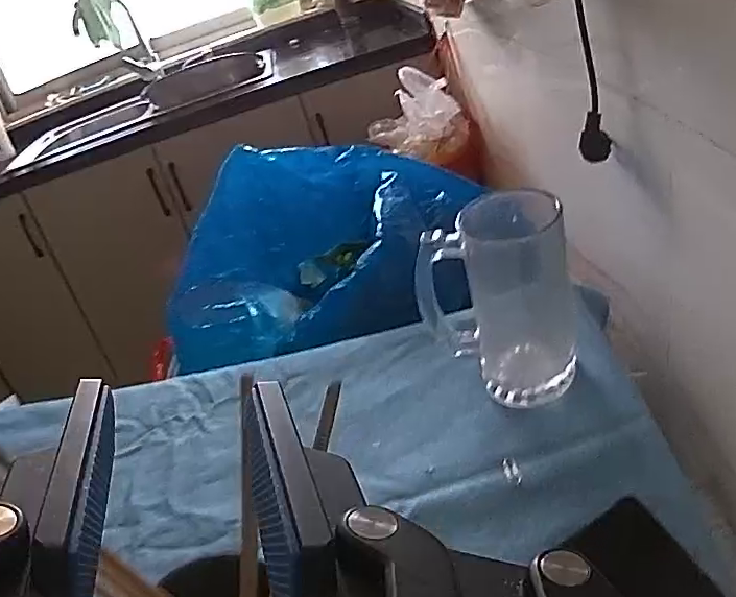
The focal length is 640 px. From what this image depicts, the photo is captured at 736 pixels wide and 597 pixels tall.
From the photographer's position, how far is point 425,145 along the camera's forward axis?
4.045 ft

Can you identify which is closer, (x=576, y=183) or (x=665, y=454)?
(x=665, y=454)

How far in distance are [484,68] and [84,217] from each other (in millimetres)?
1029

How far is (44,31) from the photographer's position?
5.909 ft

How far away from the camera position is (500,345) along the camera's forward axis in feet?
1.617

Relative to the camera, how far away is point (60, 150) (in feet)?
4.813

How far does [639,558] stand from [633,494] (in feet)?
0.188

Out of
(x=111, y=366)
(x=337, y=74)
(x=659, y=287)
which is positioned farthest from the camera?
(x=111, y=366)

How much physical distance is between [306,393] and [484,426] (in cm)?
17.1

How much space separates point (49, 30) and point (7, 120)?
13.89 inches

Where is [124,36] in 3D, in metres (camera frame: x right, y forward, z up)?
(-0.679, 1.652, 0.766)

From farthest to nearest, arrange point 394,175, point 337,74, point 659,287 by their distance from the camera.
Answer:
point 337,74
point 394,175
point 659,287

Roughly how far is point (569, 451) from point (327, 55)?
1.261m

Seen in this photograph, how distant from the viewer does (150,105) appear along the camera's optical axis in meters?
1.576

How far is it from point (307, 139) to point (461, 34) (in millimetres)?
483

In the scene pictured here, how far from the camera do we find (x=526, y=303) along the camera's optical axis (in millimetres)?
459

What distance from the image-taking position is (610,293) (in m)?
0.798

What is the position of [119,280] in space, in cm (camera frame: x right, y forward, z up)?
(-64.2, 157.9, 4.3)

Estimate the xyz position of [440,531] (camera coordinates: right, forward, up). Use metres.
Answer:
(0.057, 0.422, -0.158)

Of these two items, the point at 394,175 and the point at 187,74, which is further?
the point at 187,74

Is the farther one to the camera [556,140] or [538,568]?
[556,140]

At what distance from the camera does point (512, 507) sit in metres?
0.425

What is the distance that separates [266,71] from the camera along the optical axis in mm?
1503
